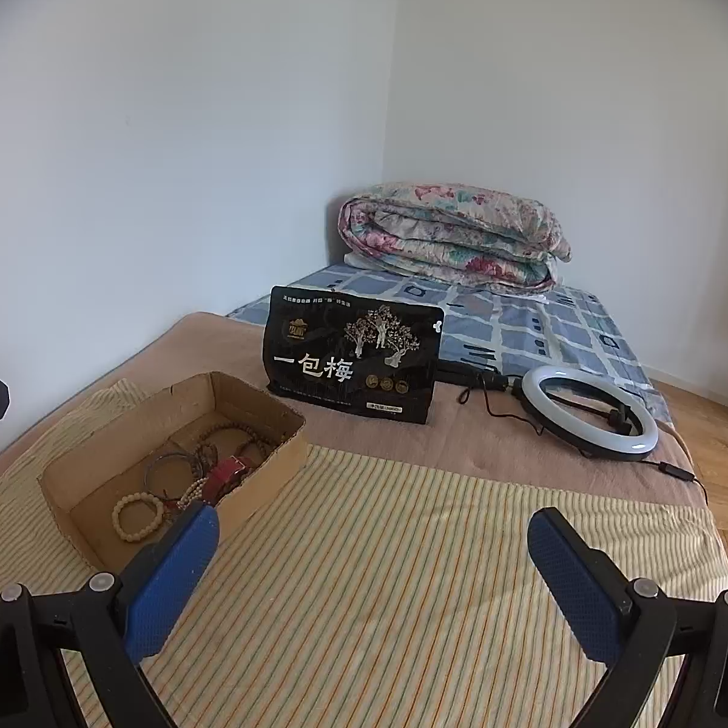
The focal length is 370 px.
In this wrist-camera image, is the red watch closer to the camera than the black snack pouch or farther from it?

Closer.

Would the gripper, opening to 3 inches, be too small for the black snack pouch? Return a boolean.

True

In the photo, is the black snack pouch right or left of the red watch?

Right.

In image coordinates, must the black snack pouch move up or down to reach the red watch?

Down.

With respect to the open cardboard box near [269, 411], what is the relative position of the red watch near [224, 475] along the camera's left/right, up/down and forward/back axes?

Left by 0.6 inches / down by 2.1 inches / back by 4.1 inches.

